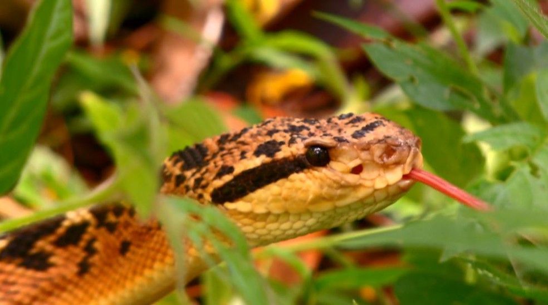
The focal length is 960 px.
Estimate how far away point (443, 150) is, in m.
0.34
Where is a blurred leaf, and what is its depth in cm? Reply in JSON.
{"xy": [431, 77], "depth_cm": 32.1}
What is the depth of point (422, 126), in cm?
33.8
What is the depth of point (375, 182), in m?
0.30
